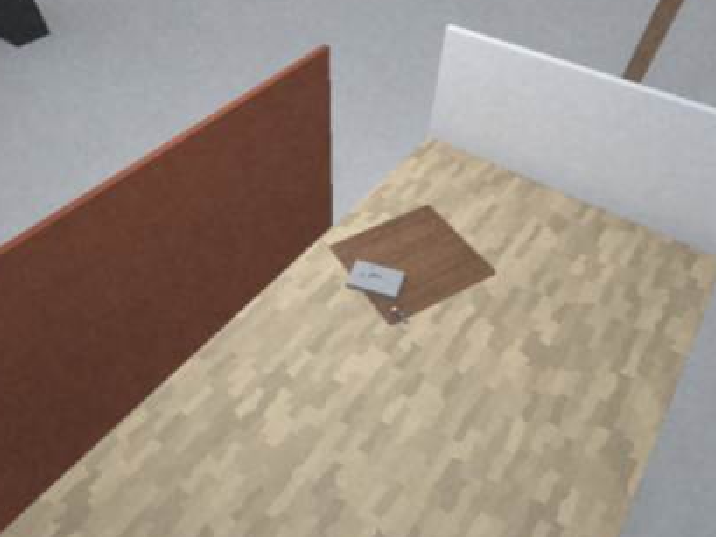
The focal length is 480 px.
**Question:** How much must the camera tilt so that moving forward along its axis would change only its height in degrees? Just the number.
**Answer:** 41

